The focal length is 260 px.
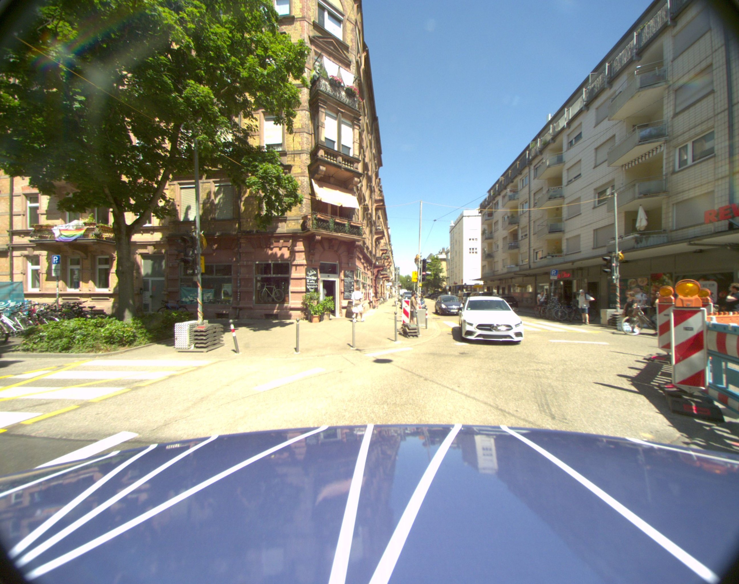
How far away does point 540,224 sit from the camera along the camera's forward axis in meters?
23.8

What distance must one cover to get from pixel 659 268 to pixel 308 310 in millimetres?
18045

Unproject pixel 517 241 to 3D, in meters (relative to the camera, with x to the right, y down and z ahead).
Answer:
(16.02, -5.74, 28.27)

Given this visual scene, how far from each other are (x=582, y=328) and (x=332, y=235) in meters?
13.5

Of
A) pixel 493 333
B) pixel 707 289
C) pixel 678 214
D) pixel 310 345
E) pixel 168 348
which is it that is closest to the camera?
pixel 168 348

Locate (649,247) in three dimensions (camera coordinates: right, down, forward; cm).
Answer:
(1405, -236, 1310)

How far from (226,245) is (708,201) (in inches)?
870

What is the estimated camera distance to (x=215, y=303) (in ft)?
44.2

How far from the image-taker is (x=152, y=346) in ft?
27.2

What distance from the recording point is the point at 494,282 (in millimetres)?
35437

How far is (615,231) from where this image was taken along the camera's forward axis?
51.6ft

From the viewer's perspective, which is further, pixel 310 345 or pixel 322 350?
pixel 310 345

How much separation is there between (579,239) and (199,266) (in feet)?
81.0

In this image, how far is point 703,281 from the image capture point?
11499 mm

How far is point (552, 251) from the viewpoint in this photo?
23097 mm

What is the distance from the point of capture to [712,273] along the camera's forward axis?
36.8 feet

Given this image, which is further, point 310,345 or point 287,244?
point 287,244

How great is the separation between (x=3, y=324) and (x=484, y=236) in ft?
142

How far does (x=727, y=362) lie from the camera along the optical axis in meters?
3.04

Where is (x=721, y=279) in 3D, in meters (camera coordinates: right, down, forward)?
(14.78, -0.67, 10.94)

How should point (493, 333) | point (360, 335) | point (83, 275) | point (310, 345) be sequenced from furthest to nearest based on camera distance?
point (83, 275) > point (360, 335) > point (310, 345) > point (493, 333)

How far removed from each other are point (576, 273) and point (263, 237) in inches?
871

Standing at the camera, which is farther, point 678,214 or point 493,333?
point 678,214
